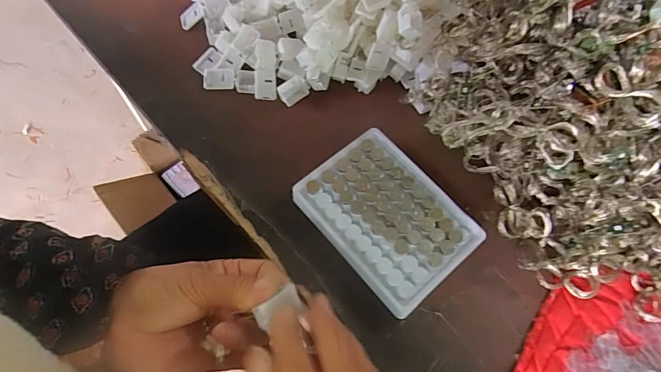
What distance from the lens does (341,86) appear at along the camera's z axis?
39.6 cm

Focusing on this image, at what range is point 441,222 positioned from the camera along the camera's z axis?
317 millimetres

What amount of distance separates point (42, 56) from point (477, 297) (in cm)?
147.8

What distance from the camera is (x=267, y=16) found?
393 mm

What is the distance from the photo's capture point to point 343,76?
38.5 cm

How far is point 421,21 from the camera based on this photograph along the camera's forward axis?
1.203 feet

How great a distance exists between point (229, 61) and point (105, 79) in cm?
106.6

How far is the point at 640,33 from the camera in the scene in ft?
0.909

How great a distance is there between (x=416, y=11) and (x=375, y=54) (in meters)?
0.052

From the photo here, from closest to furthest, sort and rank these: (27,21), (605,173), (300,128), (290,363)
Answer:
(290,363)
(605,173)
(300,128)
(27,21)

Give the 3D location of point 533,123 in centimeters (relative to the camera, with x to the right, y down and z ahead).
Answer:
(14.8, -4.6, 29.3)

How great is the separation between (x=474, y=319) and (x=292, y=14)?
1.053 ft

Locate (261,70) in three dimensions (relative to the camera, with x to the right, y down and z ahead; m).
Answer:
(-0.065, -0.109, 0.378)

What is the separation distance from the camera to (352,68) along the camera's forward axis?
0.389 metres

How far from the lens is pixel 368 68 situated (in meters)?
0.388

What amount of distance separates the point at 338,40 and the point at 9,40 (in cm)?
142.2

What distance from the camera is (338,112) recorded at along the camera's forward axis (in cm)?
38.2

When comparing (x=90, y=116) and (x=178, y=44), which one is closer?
(x=178, y=44)

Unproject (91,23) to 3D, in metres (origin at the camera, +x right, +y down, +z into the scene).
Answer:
(-0.245, -0.167, 0.412)

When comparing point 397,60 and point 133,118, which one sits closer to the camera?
point 397,60

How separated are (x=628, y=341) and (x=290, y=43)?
0.373 metres

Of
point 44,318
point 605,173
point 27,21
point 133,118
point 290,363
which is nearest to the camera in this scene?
point 290,363

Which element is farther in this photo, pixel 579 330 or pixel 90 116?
pixel 90 116
